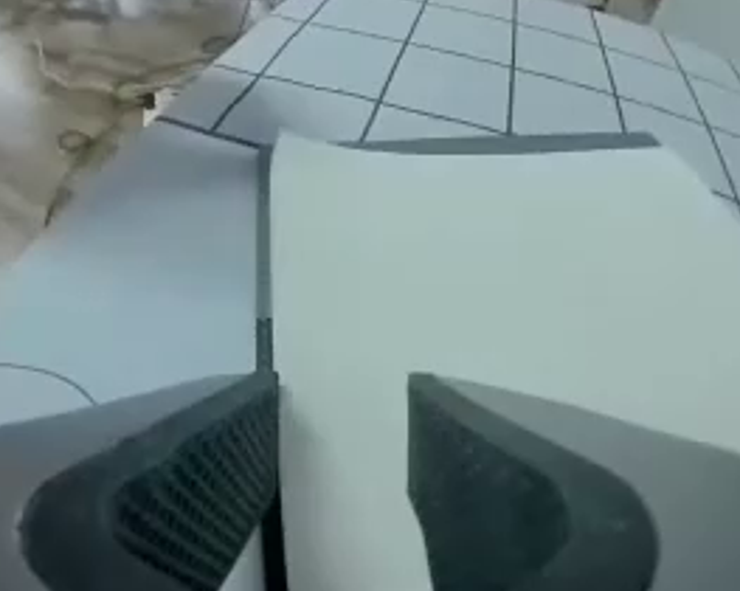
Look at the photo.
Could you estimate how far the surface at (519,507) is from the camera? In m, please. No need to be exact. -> 0.08 meters
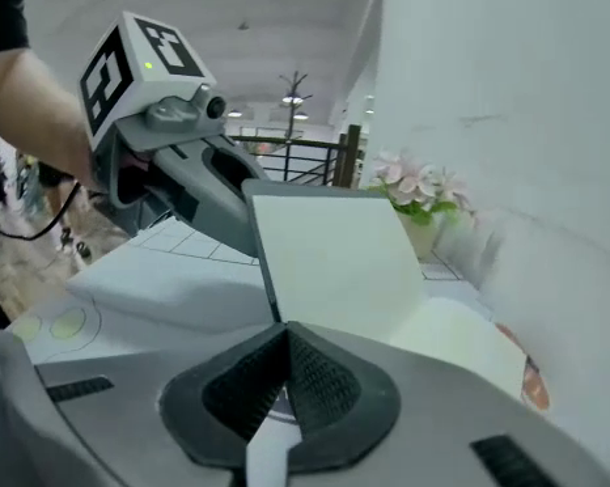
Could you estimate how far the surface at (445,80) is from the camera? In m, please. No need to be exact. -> 0.37 meters
